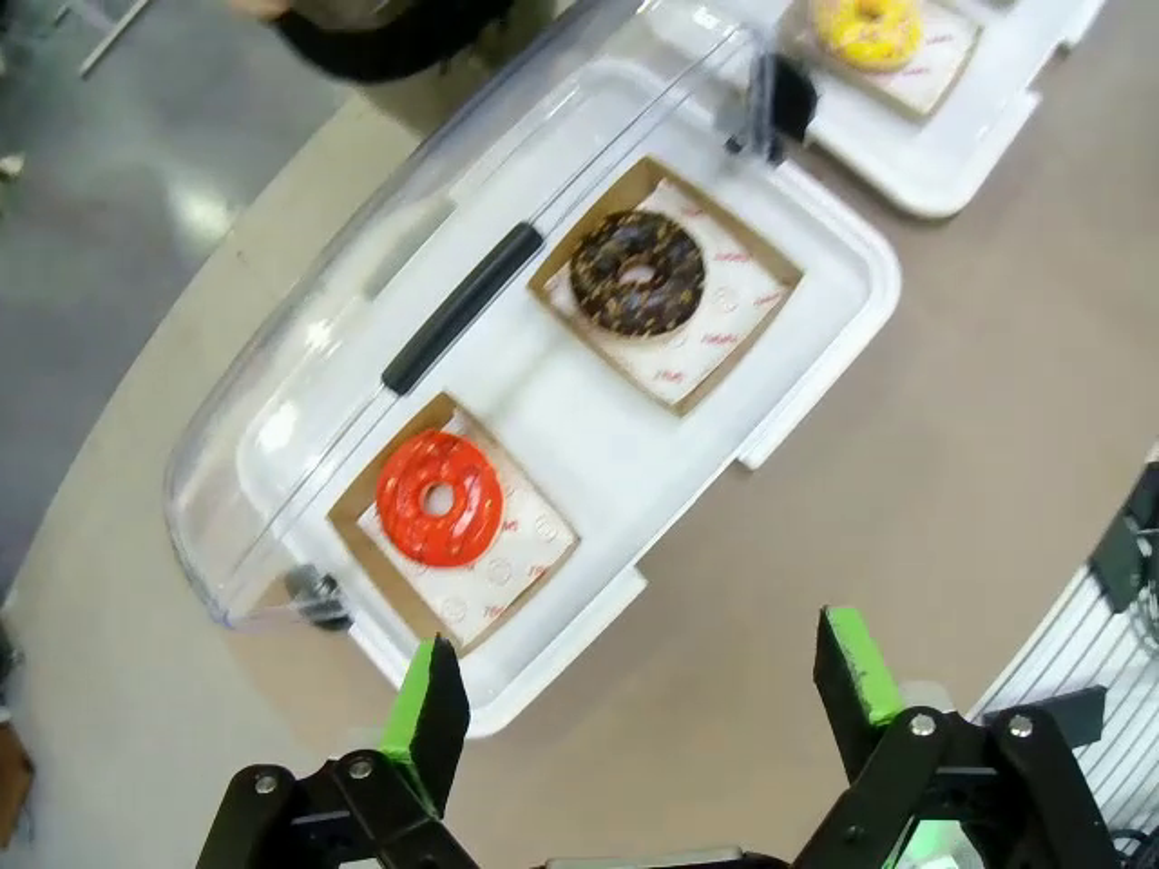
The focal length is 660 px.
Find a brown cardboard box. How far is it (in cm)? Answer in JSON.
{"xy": [638, 181], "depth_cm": 44.3}
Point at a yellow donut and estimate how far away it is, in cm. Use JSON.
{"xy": [875, 35], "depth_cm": 40.6}
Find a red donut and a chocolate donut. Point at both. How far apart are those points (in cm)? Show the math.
Red donut: at (431, 460), depth: about 43.8 cm
Chocolate donut: at (634, 239), depth: about 43.0 cm
Offset in the image plane: about 20.3 cm
Depth offset = 43.8 - 43.0 = 0.8 cm
Distance = sqrt(offset in the image plane^2 + depth offset^2) = sqrt(20.3^2 + 0.8^2) = 20.3 cm
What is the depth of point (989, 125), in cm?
40.6
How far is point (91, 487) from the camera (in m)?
1.592
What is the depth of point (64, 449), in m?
1.650
